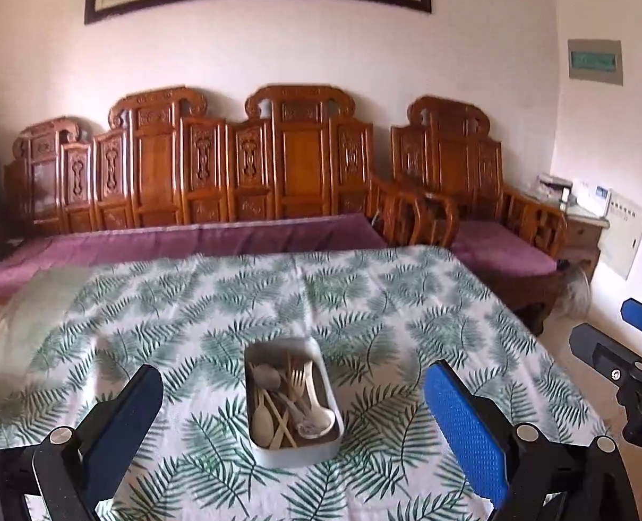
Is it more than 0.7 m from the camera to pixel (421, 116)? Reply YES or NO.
YES
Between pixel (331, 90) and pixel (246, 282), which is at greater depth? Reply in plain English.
Pixel (331, 90) is farther.
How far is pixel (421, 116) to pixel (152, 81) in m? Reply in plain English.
I get 1.37 m.
